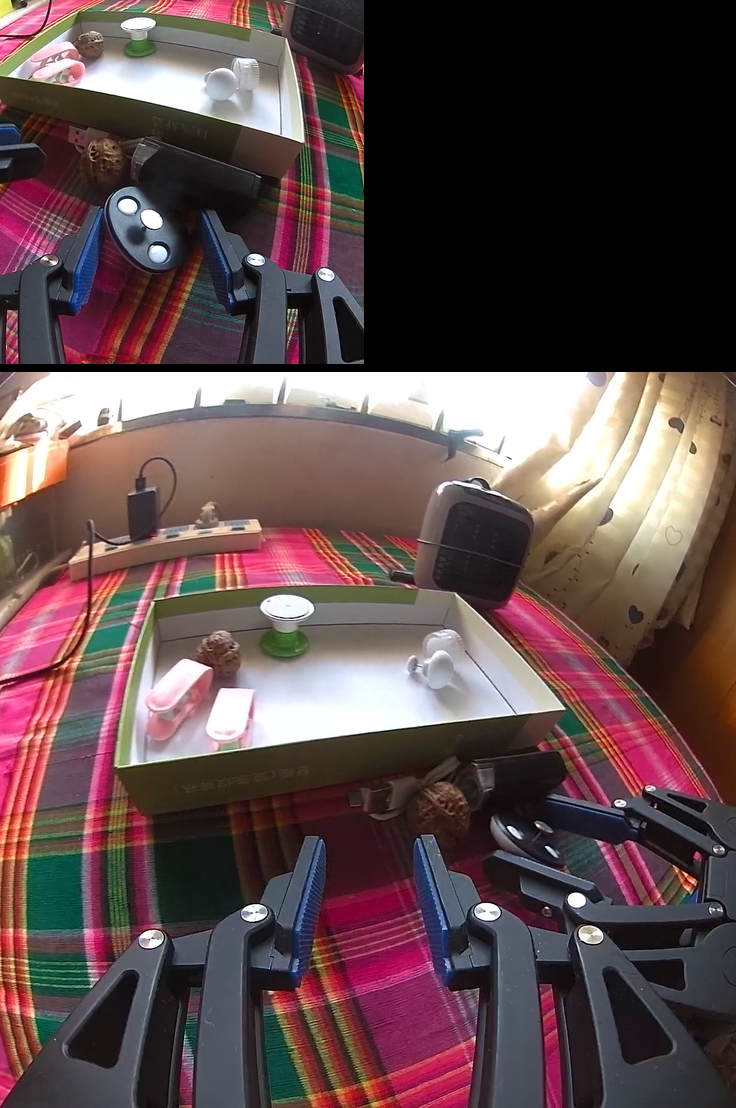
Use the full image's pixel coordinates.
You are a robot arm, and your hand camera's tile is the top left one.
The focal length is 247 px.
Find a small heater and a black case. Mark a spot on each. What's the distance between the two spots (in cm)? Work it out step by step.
Small heater: pixel (333, 15), depth ≈ 18.3 cm
Black case: pixel (199, 173), depth ≈ 11.8 cm
Difference across the image ≈ 24.1 cm
Depth difference = 18.3 - 11.8 = 6.5 cm
Straight-line distance = √(difference across the image² + depth difference²) = √(24.1² + 6.5²) = 25.0 cm
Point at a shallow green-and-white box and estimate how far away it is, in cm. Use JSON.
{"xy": [191, 123], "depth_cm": 13.4}
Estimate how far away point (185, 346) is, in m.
0.086
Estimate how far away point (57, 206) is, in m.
0.136
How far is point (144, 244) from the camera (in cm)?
10.2
